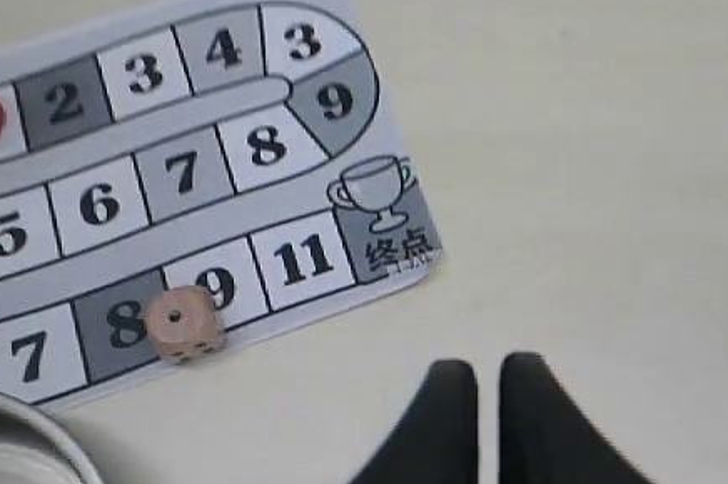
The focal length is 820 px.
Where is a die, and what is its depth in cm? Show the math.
Pixel: (182, 324)
Edge pixels: (170, 291), (195, 358)
Span in pixels = √((195 - 170)² + (358 - 291)²) = 72 px
Real span ≈ 3.5 cm
Depth = focal length × real span / span in pixels = 820 × 3.5 / 72 = 39.9 cm
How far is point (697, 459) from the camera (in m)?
0.399
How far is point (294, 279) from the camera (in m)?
0.430
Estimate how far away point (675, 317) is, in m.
0.424
